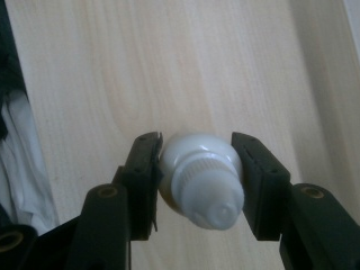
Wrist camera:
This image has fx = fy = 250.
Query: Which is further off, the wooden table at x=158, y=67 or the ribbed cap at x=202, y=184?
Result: wooden table
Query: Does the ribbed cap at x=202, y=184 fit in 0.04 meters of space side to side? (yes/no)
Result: yes
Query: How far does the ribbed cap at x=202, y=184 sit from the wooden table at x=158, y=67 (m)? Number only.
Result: 0.099
